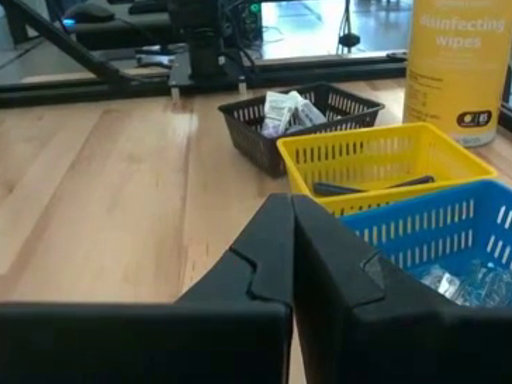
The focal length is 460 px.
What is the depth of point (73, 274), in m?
0.354
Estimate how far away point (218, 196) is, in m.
0.450
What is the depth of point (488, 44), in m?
0.469
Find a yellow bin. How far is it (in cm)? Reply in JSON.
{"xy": [370, 159], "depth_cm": 44.2}
